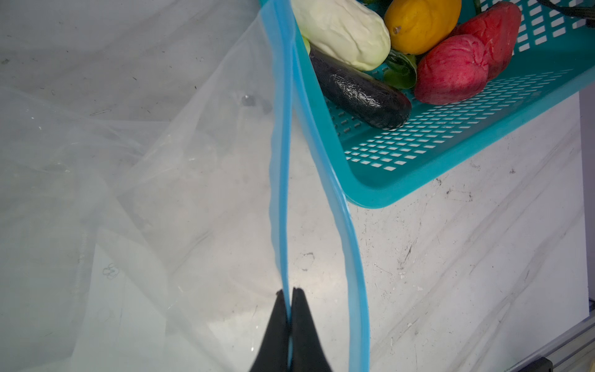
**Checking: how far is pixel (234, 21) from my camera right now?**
The depth is 20.7 cm.

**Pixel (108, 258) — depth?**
Approximately 18.6 cm.

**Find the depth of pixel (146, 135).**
It's 19.0 cm away.

